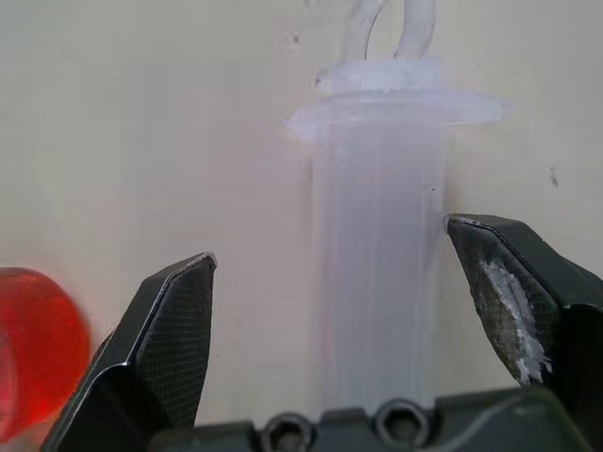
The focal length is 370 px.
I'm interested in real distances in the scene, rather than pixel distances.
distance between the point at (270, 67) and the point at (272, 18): 1.8 centimeters
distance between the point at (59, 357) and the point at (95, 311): 2.3 centimeters
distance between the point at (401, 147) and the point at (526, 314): 4.7 centimeters
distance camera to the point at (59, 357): 15.0 centimeters
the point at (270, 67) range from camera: 13.3 centimeters
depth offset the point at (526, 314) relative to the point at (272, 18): -6.6 centimeters
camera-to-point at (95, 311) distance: 15.3 centimeters
